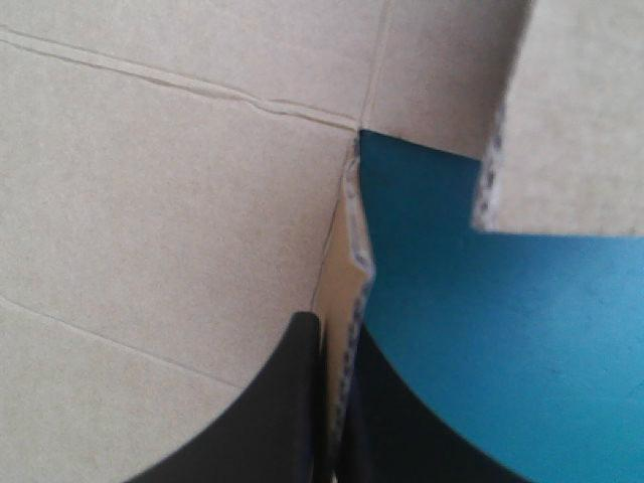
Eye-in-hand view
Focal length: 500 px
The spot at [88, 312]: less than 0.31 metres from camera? Yes.
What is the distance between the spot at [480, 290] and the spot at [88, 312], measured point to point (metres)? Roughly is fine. 0.14 metres.
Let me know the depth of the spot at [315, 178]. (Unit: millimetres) 148 millimetres.
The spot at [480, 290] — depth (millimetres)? 146 millimetres.
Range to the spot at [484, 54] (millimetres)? 128 millimetres.
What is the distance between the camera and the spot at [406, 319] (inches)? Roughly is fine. 6 inches.
